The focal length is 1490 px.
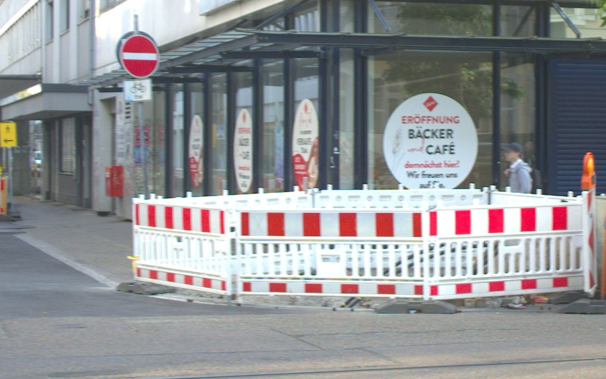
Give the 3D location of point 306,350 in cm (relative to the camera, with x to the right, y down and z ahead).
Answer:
(3, 127, 1183)

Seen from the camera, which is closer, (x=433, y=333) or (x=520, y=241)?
(x=433, y=333)

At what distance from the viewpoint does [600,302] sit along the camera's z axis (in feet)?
50.3

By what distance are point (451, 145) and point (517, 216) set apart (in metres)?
5.25

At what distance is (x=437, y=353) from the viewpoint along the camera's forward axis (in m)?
11.6

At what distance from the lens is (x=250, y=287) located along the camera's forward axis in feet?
58.4

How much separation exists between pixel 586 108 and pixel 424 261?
4.57m

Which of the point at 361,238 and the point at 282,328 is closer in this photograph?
the point at 282,328

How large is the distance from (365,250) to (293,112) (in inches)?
252

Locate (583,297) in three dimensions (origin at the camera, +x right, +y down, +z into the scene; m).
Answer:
(2.99, 1.14, 15.79)

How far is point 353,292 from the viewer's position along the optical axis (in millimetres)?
15590

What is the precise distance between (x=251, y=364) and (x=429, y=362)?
1327 millimetres

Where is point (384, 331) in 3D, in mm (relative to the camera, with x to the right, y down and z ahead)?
(729, 1262, 13288)

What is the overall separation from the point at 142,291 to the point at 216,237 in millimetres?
1604

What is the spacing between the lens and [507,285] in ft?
50.7

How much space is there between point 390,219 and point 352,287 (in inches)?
33.0

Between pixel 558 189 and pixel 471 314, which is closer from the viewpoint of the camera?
pixel 471 314

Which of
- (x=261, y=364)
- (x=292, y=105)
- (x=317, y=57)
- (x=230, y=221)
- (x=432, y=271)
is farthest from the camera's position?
(x=292, y=105)

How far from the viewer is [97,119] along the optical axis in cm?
4189

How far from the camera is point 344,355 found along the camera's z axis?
11.6 metres

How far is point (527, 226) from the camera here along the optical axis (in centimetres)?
1553

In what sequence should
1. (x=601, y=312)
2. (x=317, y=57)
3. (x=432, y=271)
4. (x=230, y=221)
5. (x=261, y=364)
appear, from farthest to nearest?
1. (x=317, y=57)
2. (x=432, y=271)
3. (x=230, y=221)
4. (x=601, y=312)
5. (x=261, y=364)

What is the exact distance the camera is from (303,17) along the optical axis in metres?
22.3
